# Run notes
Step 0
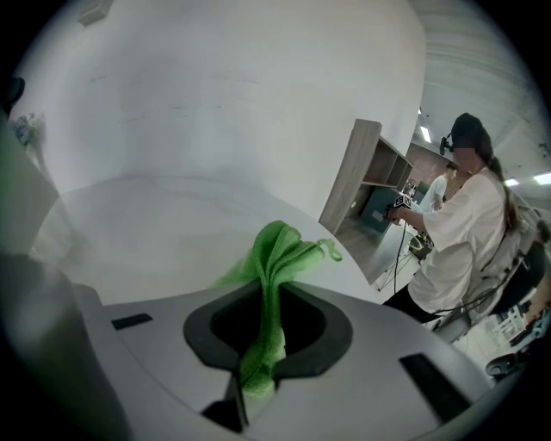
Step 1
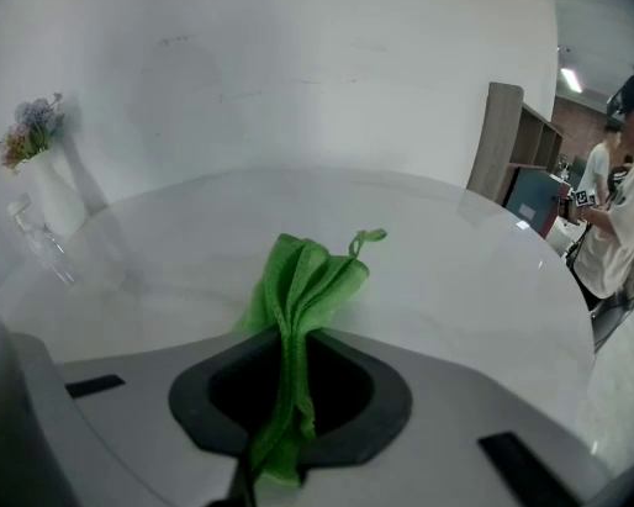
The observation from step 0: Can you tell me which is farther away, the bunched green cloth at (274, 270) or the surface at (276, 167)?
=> surface at (276, 167)
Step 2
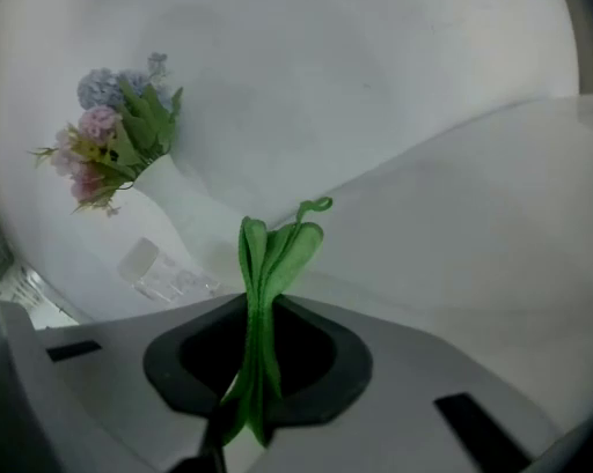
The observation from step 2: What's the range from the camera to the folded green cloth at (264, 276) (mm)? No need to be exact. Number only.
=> 105
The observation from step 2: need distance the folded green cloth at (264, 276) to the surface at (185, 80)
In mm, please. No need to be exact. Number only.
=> 281
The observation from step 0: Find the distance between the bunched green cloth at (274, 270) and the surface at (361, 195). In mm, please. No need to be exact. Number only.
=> 998
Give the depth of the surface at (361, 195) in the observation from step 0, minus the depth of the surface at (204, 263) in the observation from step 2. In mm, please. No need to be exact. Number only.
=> 619
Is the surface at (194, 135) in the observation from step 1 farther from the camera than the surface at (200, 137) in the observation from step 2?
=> yes
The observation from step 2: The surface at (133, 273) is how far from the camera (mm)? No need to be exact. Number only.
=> 181
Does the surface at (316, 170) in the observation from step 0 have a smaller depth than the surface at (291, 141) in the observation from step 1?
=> no
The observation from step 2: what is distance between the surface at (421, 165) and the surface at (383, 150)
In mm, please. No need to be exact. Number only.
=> 62
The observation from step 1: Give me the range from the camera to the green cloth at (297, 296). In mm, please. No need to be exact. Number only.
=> 106
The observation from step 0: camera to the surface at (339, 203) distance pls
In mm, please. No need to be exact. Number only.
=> 630
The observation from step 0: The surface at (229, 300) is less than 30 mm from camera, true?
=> no
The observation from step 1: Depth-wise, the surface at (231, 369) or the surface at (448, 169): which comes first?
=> surface at (231, 369)
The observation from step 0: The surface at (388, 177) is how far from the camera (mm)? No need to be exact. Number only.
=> 663
